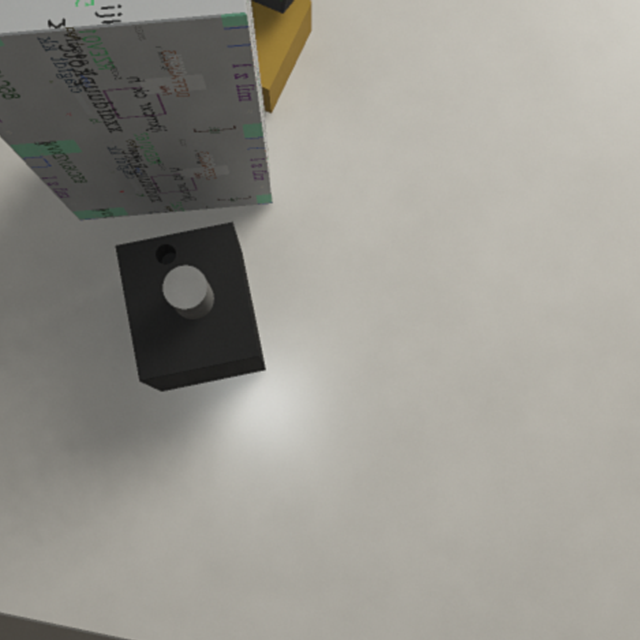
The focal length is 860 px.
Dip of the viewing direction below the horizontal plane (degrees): 81
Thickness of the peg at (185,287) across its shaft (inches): 1
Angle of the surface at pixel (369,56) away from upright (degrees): 90
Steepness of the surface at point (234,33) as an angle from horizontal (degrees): 90
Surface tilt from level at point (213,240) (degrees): 0
